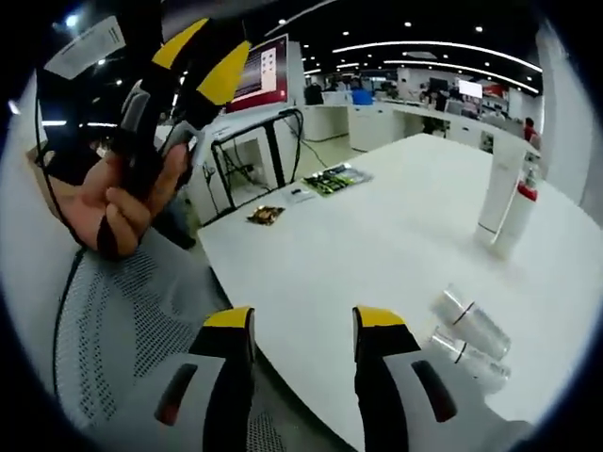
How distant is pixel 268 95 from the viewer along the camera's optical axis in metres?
0.498

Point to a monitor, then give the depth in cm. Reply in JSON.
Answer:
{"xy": [269, 70], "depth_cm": 45.5}

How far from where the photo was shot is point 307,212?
1.273 feet

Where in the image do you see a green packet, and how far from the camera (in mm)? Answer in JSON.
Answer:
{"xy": [330, 179], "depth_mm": 490}

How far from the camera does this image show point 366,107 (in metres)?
2.339

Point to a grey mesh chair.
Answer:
(122, 330)

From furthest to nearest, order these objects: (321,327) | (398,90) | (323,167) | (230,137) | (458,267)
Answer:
(398,90) > (323,167) > (230,137) > (458,267) > (321,327)

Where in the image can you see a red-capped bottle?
[519,217]

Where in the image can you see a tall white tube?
[499, 193]

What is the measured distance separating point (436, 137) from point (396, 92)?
509.2cm

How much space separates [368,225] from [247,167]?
2.032 meters

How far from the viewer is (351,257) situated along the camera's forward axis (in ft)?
0.908

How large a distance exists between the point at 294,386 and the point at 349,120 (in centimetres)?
311.7

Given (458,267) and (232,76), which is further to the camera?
(458,267)

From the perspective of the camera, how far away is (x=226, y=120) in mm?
557

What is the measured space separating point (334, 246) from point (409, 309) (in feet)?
0.487

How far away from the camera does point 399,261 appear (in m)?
0.255

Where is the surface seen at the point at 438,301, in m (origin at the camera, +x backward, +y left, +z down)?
(-0.190, -0.167, 0.098)

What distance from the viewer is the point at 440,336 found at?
5.55 inches

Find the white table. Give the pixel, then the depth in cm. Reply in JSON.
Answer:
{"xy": [377, 245], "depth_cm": 28.9}

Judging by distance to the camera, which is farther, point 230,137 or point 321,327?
point 230,137

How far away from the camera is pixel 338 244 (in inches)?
11.95

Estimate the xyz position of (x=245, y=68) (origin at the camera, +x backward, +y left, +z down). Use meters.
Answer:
(-0.503, 0.196, -0.521)
